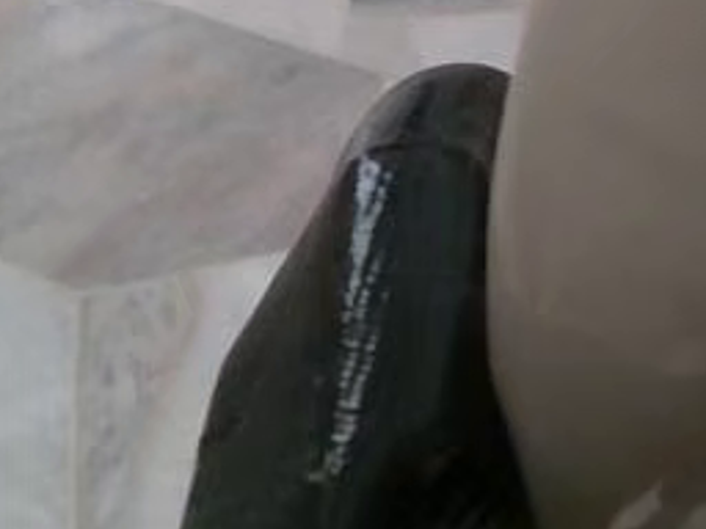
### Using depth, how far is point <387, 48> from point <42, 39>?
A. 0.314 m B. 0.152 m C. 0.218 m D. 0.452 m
A.

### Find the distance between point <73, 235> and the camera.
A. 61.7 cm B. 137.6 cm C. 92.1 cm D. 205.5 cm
C.

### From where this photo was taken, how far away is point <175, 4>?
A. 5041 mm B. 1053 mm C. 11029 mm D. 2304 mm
B.

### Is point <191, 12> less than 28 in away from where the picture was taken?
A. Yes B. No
B.

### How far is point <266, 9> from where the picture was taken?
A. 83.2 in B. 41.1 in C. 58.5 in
B.

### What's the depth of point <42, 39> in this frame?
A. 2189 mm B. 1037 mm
B.

